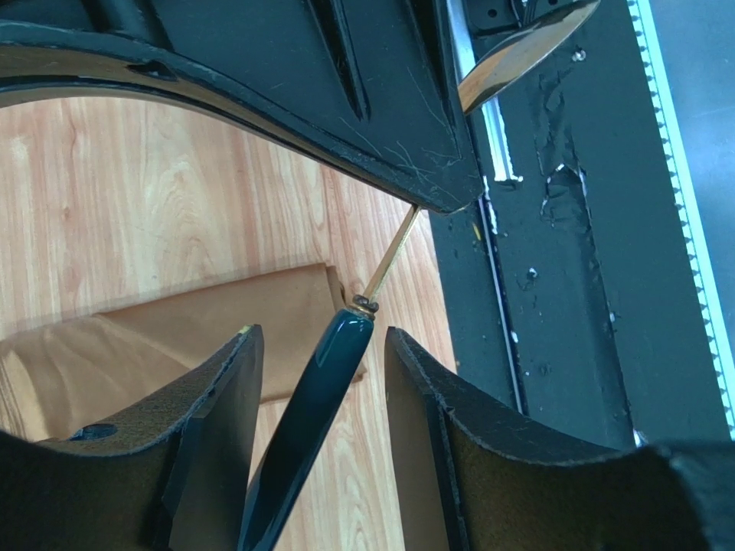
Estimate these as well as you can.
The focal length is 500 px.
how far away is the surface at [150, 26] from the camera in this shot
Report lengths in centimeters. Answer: ~8 centimeters
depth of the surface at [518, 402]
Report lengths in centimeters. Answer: ~34 centimeters
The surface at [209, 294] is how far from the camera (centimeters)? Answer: ~33 centimeters
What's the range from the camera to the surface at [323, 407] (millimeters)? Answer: ~124 millimeters
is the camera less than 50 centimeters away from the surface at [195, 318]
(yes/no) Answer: yes
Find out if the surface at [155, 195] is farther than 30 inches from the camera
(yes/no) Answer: no
